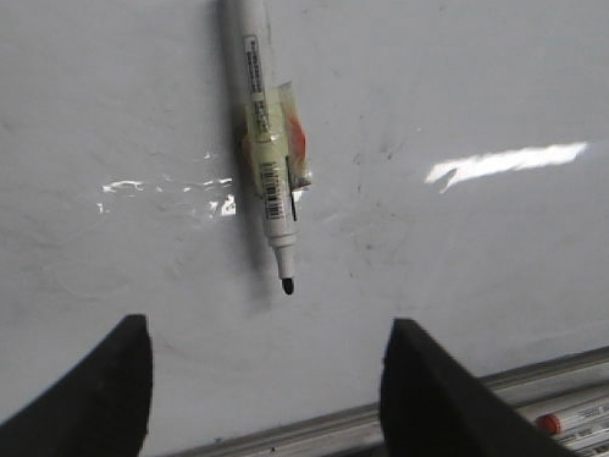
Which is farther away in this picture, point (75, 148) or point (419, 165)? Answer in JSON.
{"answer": "point (419, 165)"}
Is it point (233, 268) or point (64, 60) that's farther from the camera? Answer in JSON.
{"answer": "point (233, 268)"}
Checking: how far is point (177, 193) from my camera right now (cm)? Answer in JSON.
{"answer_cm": 24.3}
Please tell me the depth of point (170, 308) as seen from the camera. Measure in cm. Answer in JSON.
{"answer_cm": 24.7}
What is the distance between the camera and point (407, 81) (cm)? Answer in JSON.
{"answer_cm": 27.9}
